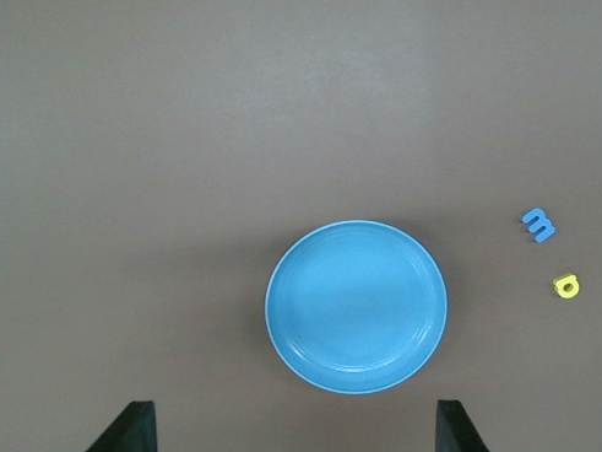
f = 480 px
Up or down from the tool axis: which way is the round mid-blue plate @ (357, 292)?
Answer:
Down
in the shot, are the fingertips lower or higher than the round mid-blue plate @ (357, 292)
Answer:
Lower
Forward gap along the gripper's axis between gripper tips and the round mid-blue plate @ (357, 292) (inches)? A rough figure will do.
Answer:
14 inches
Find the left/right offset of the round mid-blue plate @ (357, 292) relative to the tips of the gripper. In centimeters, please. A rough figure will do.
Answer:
Right by 4 centimeters
